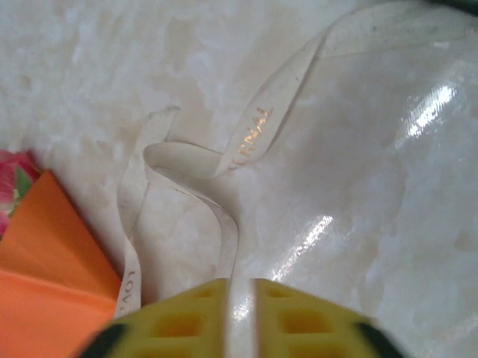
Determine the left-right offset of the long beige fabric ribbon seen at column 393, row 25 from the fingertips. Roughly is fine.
Right 9 cm
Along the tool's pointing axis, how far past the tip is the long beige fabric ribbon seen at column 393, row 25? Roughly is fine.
Around 12 cm
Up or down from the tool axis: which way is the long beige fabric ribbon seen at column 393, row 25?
Up
